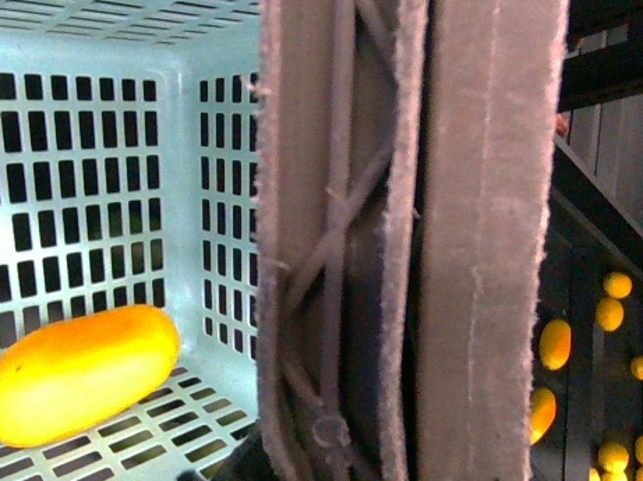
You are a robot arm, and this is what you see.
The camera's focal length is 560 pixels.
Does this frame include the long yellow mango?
yes
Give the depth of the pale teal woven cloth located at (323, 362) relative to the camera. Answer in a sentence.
I can't see the pale teal woven cloth here.
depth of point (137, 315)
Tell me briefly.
Close to 31.9 centimeters.
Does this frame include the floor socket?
no
